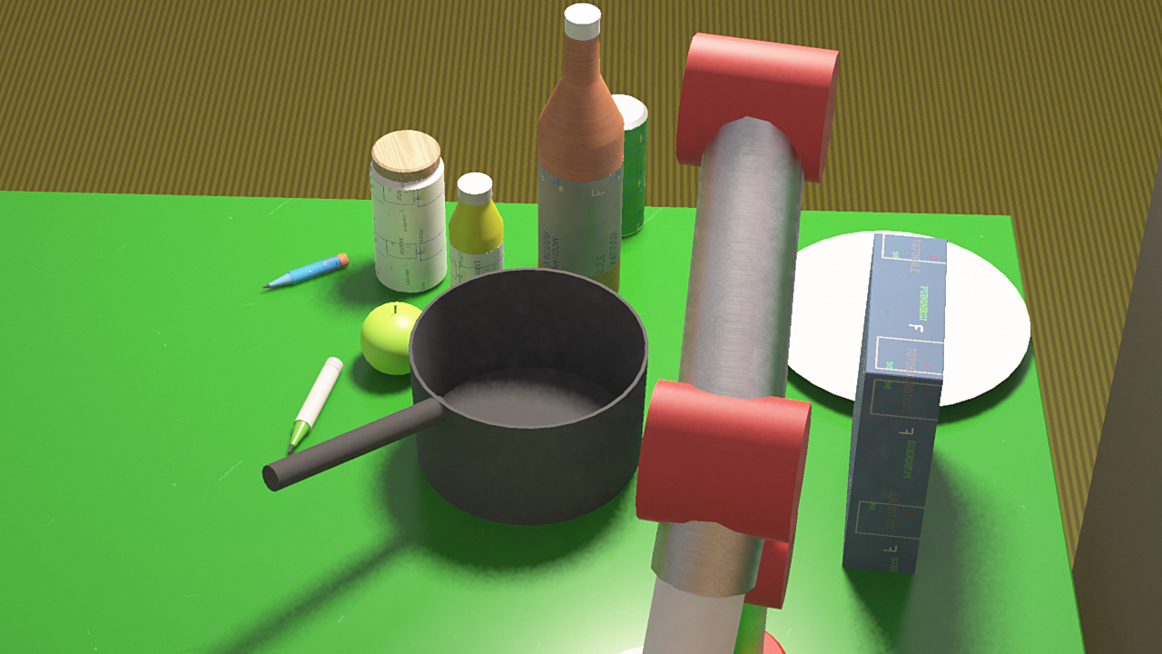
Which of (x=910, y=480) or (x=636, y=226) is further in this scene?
(x=636, y=226)

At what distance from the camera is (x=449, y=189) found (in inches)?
147.05

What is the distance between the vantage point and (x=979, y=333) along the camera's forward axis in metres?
2.205

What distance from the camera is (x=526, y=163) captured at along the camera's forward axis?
378.7cm

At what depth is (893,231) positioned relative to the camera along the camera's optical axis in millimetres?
2324

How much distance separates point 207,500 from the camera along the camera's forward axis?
6.713 ft

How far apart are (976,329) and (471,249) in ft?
1.526

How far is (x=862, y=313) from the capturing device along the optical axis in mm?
2228

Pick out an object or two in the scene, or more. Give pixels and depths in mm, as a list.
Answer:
- marker (316,400): 2118 mm
- pot (514,377): 2159 mm

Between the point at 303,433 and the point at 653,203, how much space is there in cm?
168.0

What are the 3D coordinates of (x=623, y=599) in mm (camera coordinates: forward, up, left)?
(1968, -220, -34)

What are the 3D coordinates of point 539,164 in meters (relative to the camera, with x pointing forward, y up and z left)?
(2.154, 0.143, 0.037)

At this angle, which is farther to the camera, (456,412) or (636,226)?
(636,226)

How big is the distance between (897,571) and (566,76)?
50.7cm

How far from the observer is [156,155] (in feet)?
12.434

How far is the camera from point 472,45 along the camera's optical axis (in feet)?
13.191

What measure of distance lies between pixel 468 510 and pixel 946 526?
39.9 cm

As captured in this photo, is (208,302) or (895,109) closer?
(208,302)
